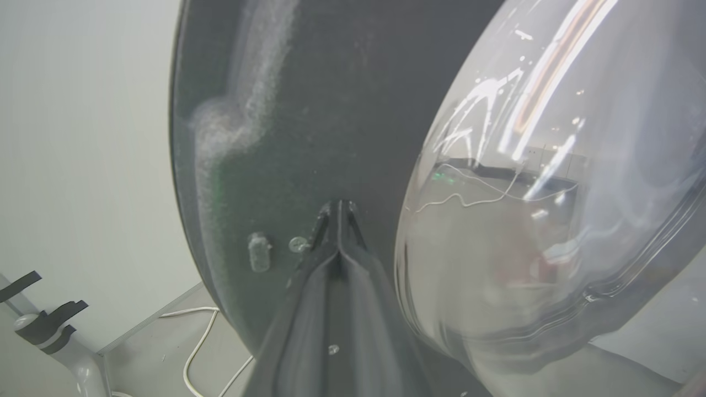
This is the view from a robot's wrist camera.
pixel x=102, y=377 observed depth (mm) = 605
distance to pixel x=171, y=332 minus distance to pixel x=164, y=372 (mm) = 100
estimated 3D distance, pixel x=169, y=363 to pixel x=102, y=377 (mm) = 148
